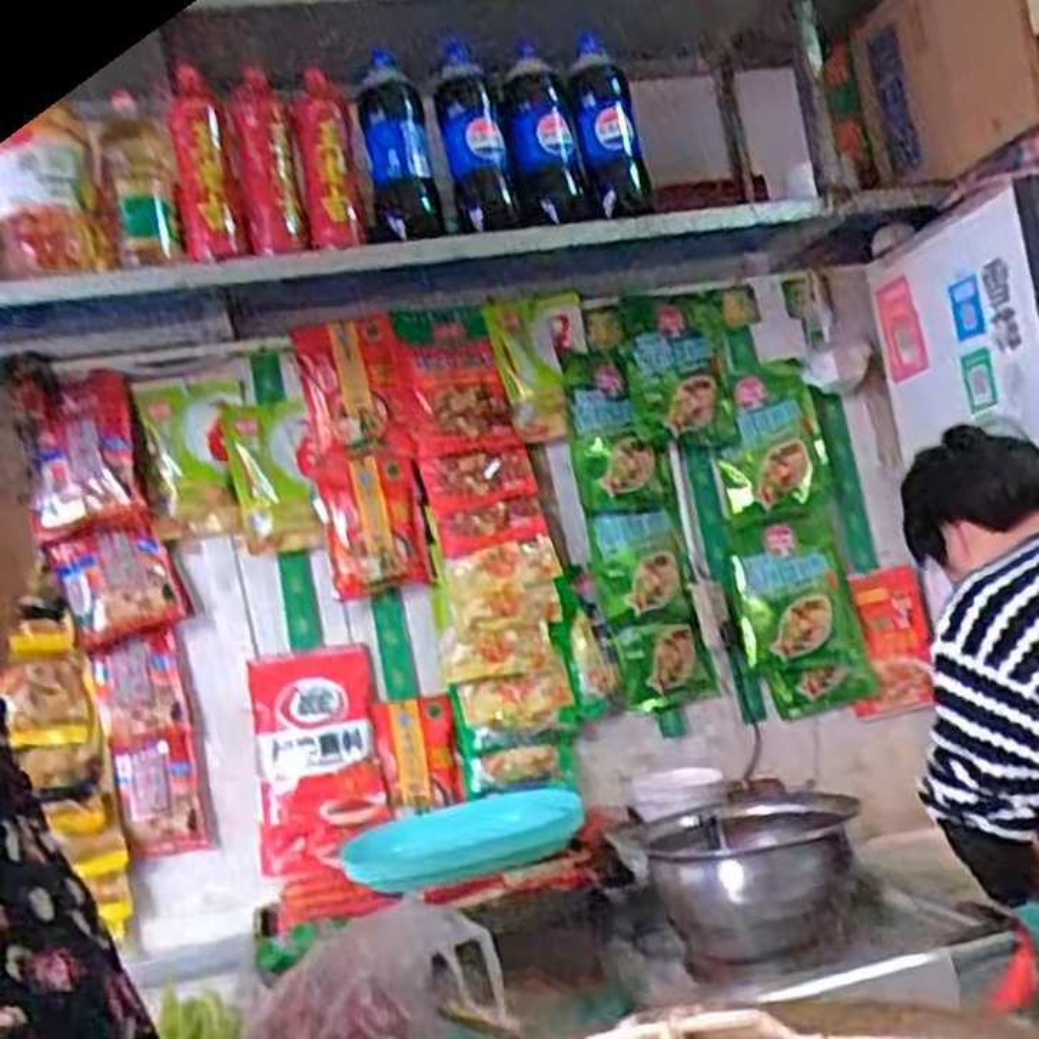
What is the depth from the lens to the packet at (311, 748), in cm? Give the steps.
Edge pixels: (304, 652), (332, 868)
Real span parallel to the image plane ≈ 35.2 cm
Apparent span = √((332 − 304)² + (868 − 652)²) = 218 px
Focal length ≈ 1110 px
Distance from the camera = focal length × real span / apparent span = 1110 × 35.2 / 218 = 179.2 cm
